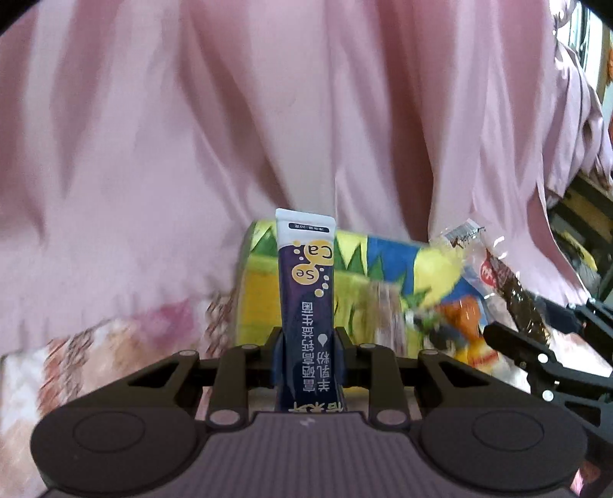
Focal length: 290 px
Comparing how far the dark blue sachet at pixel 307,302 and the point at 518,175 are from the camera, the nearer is the dark blue sachet at pixel 307,302.
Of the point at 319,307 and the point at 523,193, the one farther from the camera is the point at 523,193.
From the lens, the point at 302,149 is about 34 centimeters away.
